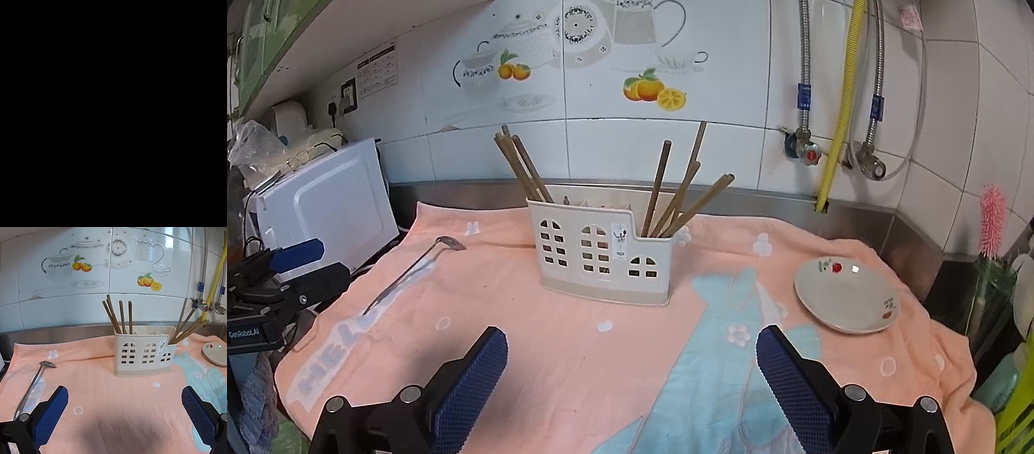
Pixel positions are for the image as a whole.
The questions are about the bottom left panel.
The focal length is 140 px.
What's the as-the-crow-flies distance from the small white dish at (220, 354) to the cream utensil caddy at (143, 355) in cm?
42.7 cm.
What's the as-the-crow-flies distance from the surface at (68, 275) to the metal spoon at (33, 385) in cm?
35.9 cm.
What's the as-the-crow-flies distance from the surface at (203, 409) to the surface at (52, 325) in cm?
51.3 cm.
